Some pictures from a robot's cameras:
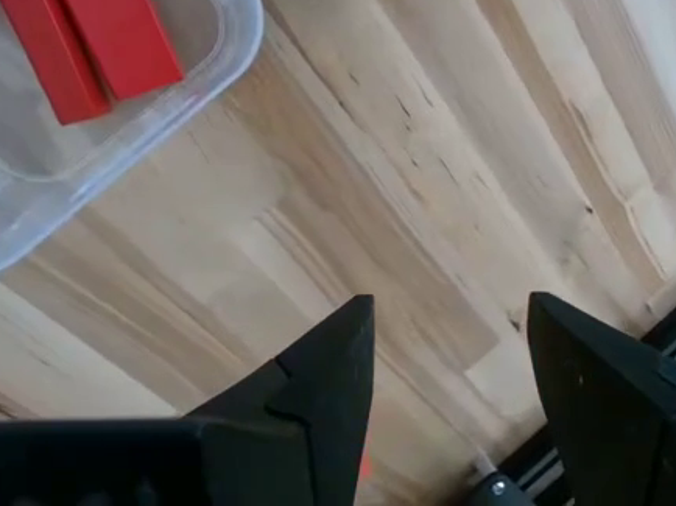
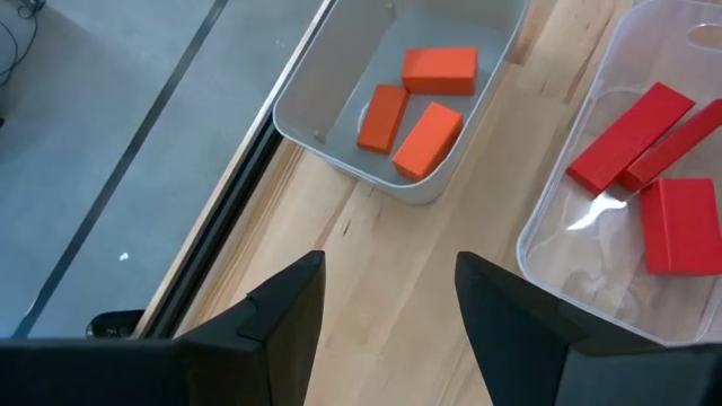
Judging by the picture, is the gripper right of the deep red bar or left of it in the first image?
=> right
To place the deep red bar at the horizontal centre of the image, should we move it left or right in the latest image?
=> left
